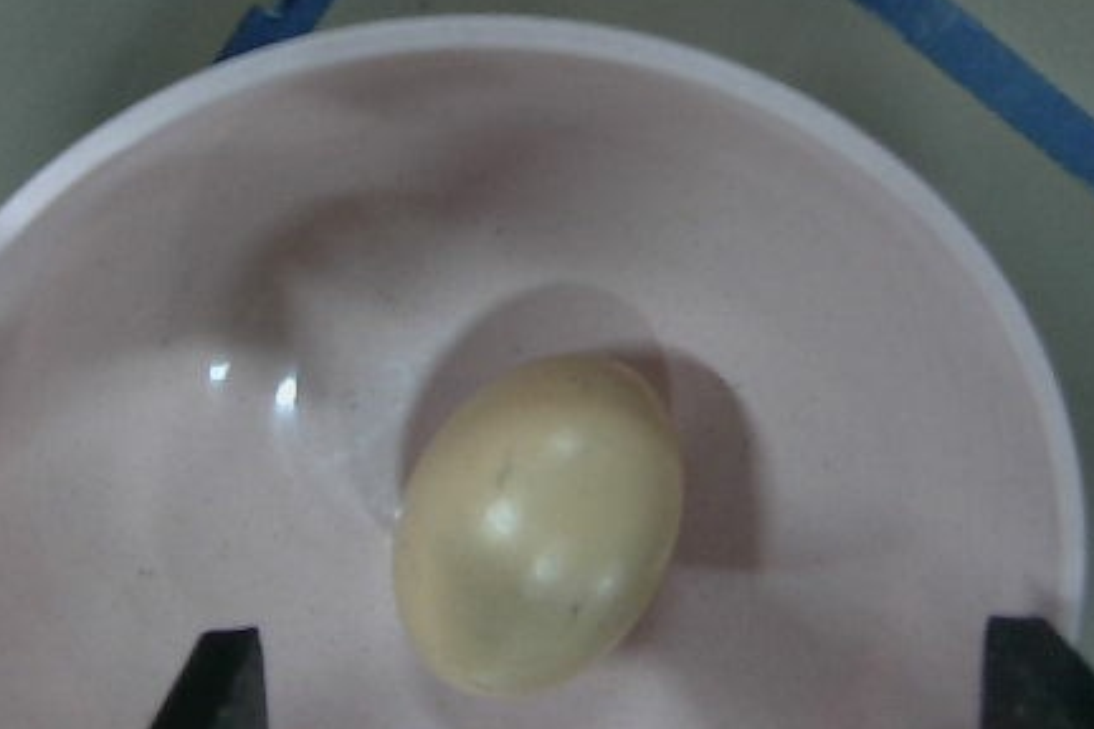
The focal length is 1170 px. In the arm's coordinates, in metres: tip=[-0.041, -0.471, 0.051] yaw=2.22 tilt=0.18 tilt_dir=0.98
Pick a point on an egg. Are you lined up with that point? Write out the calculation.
Egg: pixel (535, 532)
Where the gripper would land: (600, 590)
Gap right in the image ≈ -0.009 m
Gap up in the image ≈ 0.009 m
Image right, in the arm's axes = (cos(yaw), sin(yaw)) = (cos(2.22), sin(2.22)) = (-0.605, 0.797)
Image up, in the arm's axes = (-sin(yaw), cos(yaw)) = (-0.797, -0.605)
Move = gap right × image right + gap up × image up = -0.009 × (-0.605, 0.797) + 0.009 × (-0.797, -0.605) = (-0.002, -0.013) m
Target = tip + move = (-0.041, -0.471) + (-0.002, -0.013) = (-0.043, -0.484) m
Length of the move = √((-0.002)² + (-0.013)²) = 0.013 m
Lined up (within 0.02 m)? 0.013 < 0.02, so yes
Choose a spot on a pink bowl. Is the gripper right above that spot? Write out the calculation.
Pink bowl: pixel (158, 401)
Where the gripper would land: (600, 590)
Gap right in the image ≈ -0.068 m
Gap up in the image ≈ 0.024 m
Image right, in the arm's axes = (cos(yaw), sin(yaw)) = (cos(2.22), sin(2.22)) = (-0.605, 0.797)
Image up, in the arm's axes = (-sin(yaw), cos(yaw)) = (-0.797, -0.605)
Move = gap right × image right + gap up × image up = -0.068 × (-0.605, 0.797) + 0.024 × (-0.797, -0.605) = (0.022, -0.069) m
Target = tip + move = (-0.041, -0.471) + (0.022, -0.069) = (-0.019, -0.540) m
Length of the move = √(0.022² + (-0.069)²) = 0.072 m
Lined up (within 0.02 m)? 0.072 ≥ 0.02, so no
